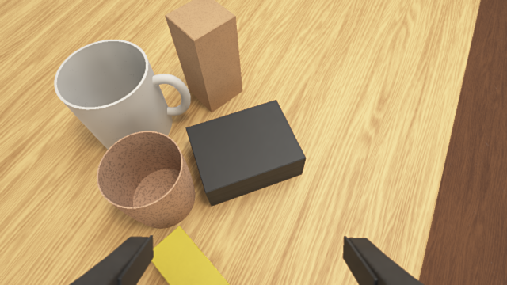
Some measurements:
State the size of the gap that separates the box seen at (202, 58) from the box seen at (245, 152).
0.04 m
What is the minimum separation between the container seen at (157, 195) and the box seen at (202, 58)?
0.08 m
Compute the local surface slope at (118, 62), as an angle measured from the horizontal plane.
90°
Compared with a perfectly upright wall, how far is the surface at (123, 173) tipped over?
3°
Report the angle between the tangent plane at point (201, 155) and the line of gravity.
90°
